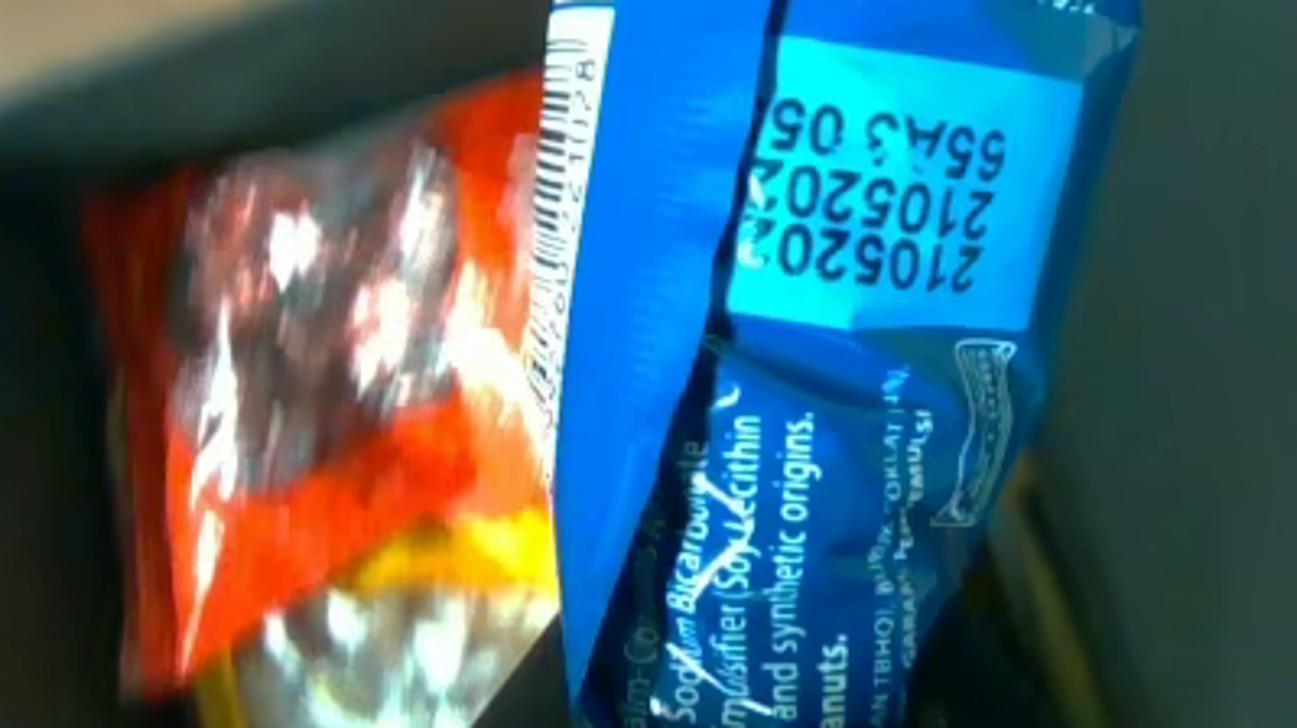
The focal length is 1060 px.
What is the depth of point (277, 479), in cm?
20.9
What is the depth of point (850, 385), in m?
0.064
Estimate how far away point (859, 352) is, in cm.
6.4
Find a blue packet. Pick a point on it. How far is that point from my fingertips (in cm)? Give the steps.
Where the fingertips would meet: at (745, 646), depth ≈ 9.5 cm
Blue packet: at (846, 8), depth ≈ 5.9 cm
Forward = object depth − fingertip depth = 5.9 − 9.5 = -3.6 cm
Right of the fingertips ≈ 0.6 cm
Down from the fingertips ≈ -4.9 cm
Total distance = √(forward² + right² + down²) = √((-3.6)² + 0.6² + (-4.9)²) = 6.1 cm
